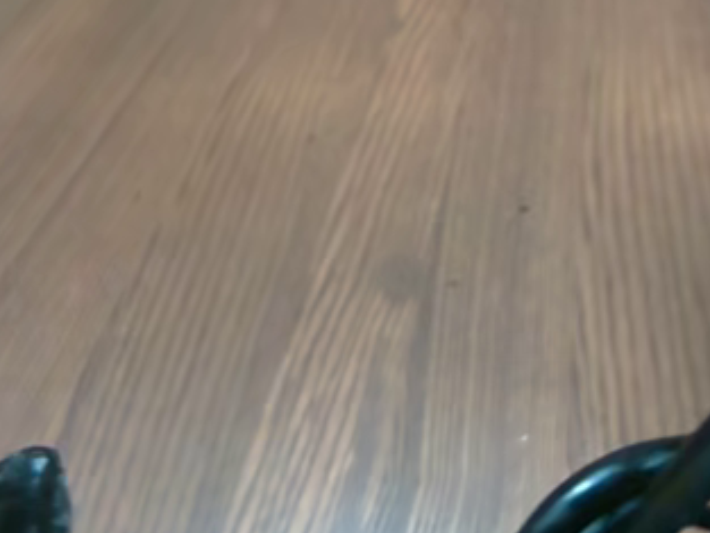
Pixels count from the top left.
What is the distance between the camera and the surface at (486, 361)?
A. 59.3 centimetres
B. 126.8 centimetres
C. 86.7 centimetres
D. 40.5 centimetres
D.
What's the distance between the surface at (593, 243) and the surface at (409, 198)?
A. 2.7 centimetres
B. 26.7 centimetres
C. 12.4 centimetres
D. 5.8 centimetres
C.
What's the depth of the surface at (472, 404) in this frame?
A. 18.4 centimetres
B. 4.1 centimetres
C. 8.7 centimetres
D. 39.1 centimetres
D.
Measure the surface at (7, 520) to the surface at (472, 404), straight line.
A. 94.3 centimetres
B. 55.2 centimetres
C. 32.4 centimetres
C.
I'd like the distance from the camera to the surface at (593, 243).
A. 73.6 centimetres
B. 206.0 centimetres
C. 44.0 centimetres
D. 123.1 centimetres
C.
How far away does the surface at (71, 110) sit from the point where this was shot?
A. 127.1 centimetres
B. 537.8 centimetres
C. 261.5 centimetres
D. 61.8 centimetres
D.
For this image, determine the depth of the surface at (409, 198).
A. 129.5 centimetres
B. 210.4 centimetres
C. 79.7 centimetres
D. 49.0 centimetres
D.
